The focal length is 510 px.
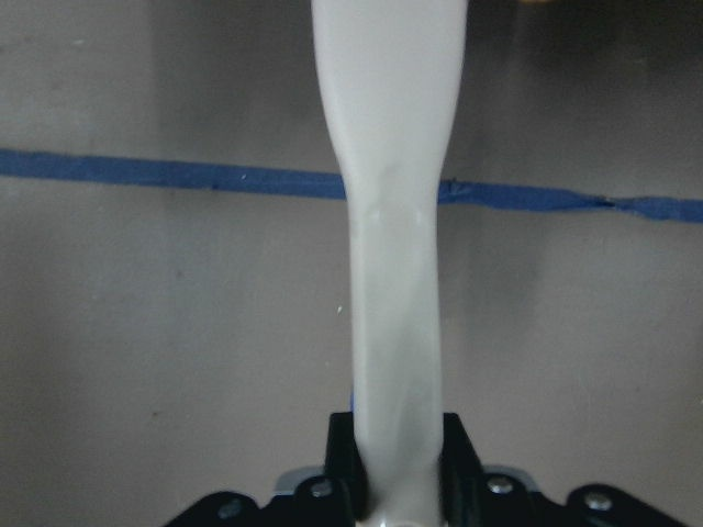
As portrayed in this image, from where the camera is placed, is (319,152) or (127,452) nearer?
(319,152)

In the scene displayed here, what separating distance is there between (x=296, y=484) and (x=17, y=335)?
16.2 cm

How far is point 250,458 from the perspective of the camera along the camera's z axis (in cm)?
24.6

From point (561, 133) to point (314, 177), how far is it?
3.86 inches

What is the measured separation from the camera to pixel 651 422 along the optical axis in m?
0.257

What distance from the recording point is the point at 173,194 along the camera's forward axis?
197 mm

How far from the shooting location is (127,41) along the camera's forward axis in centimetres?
17.6

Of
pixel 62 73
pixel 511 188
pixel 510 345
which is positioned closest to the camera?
pixel 62 73

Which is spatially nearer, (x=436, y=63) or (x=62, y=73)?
(x=436, y=63)

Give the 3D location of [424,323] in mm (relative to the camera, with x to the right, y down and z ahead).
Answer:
(19, 15, 135)

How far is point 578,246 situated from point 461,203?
56 mm

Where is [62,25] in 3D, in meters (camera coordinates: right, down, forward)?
(-0.100, -0.082, 0.173)

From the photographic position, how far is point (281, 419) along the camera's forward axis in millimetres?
239

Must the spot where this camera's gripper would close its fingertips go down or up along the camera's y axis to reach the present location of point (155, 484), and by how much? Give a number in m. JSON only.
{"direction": "down", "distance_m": 0.049}

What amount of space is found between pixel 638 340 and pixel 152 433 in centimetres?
23.1

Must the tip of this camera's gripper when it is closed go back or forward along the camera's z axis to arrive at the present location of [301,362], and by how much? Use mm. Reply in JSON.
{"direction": "forward", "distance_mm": 68}

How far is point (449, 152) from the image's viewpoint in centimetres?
19.8

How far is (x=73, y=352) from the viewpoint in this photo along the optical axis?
0.218 metres

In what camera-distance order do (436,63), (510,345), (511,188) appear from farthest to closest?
(510,345), (511,188), (436,63)

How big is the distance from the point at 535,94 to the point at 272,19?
0.100 metres

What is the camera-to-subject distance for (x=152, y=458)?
0.791 feet

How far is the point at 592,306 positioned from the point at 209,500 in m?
0.187

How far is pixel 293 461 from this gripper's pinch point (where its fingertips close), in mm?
105

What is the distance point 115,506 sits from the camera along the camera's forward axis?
25.0cm

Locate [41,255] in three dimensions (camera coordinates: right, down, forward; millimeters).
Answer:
(-124, -4, 201)

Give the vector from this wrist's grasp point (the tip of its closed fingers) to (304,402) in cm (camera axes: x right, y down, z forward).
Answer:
(-3.5, 0.6, 7.6)

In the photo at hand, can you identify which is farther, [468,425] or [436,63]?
[468,425]
